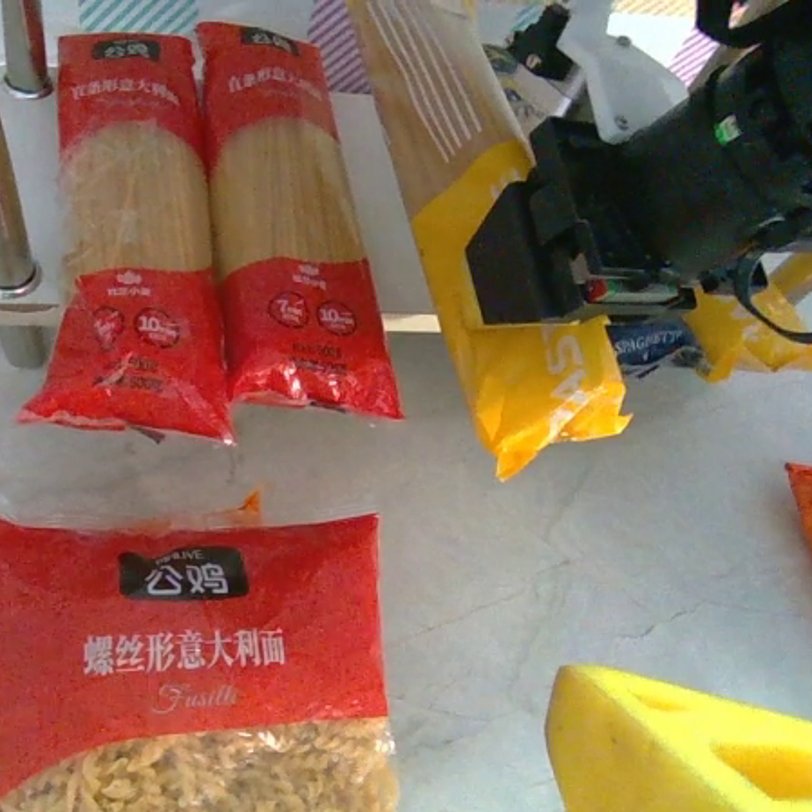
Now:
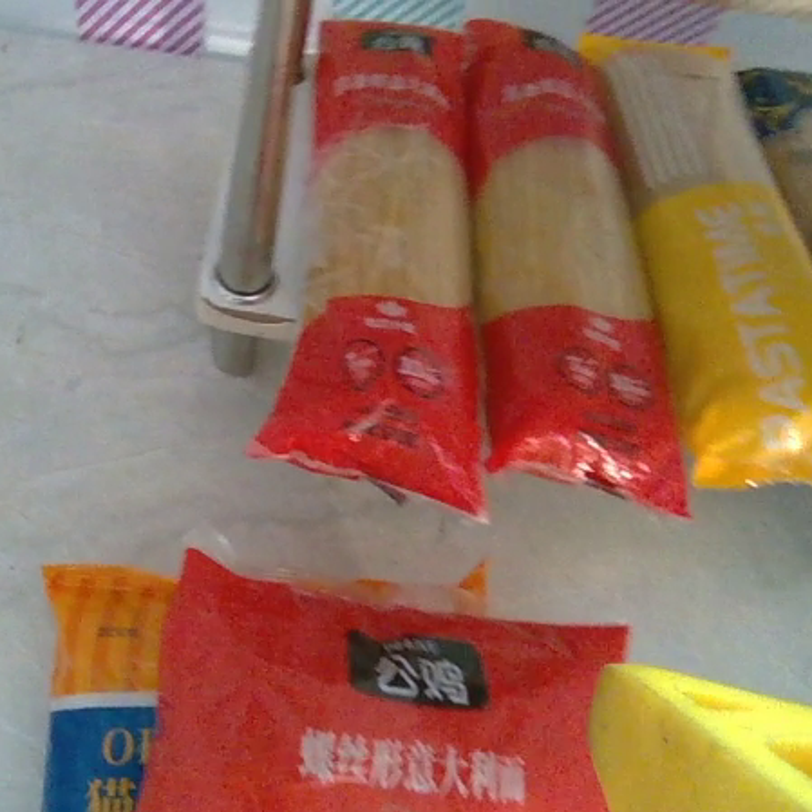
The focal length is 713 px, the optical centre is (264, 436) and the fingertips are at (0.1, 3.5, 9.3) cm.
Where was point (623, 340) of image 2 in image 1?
[329, 281]
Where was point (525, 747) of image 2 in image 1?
[283, 620]
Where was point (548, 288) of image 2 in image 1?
[264, 245]
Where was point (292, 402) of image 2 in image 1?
[54, 371]
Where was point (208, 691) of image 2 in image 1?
out of view
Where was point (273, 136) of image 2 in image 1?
out of view
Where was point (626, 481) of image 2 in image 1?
[344, 397]
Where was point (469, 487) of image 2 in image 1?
[215, 418]
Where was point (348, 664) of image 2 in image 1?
[119, 579]
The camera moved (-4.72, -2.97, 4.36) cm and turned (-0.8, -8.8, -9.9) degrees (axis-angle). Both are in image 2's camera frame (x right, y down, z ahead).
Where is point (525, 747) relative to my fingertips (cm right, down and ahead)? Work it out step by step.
In image 1: (283, 620)
Lens distortion: small
Corrected for the turn = (283, 620) rotated by (0.8, 8.8, 9.9) degrees = (361, 622)
Disparity in x = 361 − 525 = -164 px
Pixels from centre = 361 − 264 = 97 px
Depth = (focal length × move right − pixels from centre × move ahead) ÷ disparity = (713 × (-4.72) − 97 × 4.36) ÷ (-164) = (-3365.36 − 422.92) ÷ (-164) = -3788.28 ÷ (-164) = 23.1 cm
Right of the camera = (x − centre x) × depth ÷ focal length = (525 − 264) × 23.1 ÷ 713 = 8.5 cm
Down from the camera = (y − centre y) × depth ÷ focal length = (747 − 436) × 23.1 ÷ 713 = 10.1 cm
Offset = (right, down, depth) − fingertips = (8.5, 10.1, 23.1) − (0.1, 3.5, 9.3) = (8.4, 6.6, 13.8) cm
Between the fingers? no
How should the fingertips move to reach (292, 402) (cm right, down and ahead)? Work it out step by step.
In image 1: (54, 371)
Lens distortion: small
Corrected for the turn = (54, 371) rotated by (0.8, 8.8, 9.9) degrees = (182, 338)
Disparity in x = 182 − 292 = -110 px
Pixels from centre = 182 − 264 = -82 px
Depth = (focal length × move right − pixels from centre × move ahead) ÷ disparity = (713 × (-4.72) − (-82) × 4.36) ÷ (-110) = (-3365.36 − (-357.52)) ÷ (-110) = -3007.84 ÷ (-110) = 27.3 cm
Right of the camera = (x − centre x) × depth ÷ focal length = (292 − 264) × 27.3 ÷ 713 = 1.1 cm
Down from the camera = (y − centre y) × depth ÷ focal length = (402 − 436) × 27.3 ÷ 713 = -1.3 cm
Offset = (right, down, depth) − fingertips = (1.1, -1.3, 27.3) − (0.1, 3.5, 9.3) = (1.0, -4.8, 18.0) cm
Between the fingers? no
